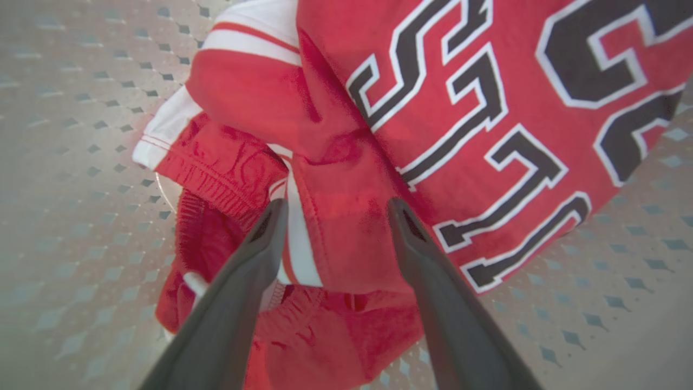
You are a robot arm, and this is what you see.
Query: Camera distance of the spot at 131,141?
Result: It's 15.5 cm away.
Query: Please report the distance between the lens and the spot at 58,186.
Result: 11.5 cm or so.
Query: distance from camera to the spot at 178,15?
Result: Depth: 12.5 cm.
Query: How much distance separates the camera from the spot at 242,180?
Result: Close to 14.6 cm.
